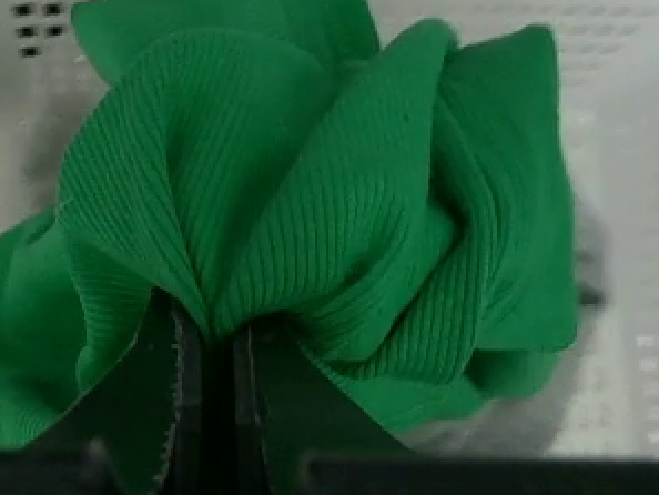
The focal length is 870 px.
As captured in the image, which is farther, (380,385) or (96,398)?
(380,385)

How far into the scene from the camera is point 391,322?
0.130m

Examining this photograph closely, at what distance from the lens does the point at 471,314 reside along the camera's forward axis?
0.134 metres

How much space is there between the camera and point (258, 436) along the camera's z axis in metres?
0.083

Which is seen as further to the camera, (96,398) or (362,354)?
(362,354)

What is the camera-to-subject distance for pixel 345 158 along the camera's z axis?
0.405ft

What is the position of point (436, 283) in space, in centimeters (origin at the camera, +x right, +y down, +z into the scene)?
(1.6, 0.5, 13.5)

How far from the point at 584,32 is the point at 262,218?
0.922 ft

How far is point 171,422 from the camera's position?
86 millimetres

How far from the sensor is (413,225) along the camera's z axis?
128 millimetres

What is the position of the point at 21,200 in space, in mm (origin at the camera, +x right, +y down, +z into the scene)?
(-130, -19, 353)

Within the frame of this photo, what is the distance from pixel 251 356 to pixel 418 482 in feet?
0.240

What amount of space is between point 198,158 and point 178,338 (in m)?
0.027

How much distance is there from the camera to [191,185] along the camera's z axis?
0.121 metres

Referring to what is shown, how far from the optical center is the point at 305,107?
0.440 feet

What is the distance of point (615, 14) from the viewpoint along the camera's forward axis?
1.154 feet

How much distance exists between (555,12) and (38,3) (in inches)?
7.75

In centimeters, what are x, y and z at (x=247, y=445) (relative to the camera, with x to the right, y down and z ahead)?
(-0.8, 1.8, 8.2)

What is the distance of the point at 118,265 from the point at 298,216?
0.088ft

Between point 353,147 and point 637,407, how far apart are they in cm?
32.0
